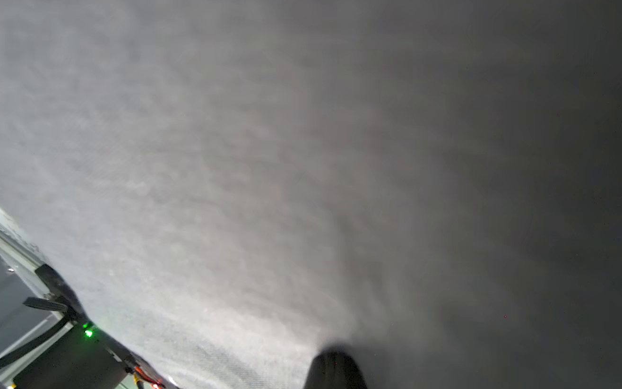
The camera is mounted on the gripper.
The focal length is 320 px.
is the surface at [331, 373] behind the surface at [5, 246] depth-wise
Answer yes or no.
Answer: no
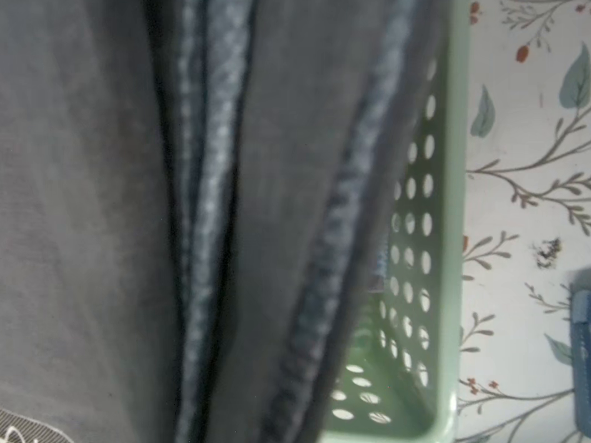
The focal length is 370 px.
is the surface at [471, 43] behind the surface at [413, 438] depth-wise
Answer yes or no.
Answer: yes
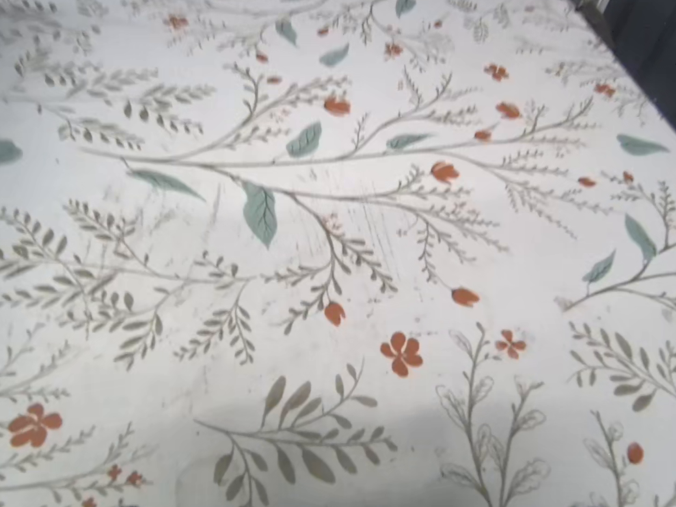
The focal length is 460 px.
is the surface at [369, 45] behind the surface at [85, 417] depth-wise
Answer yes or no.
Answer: yes
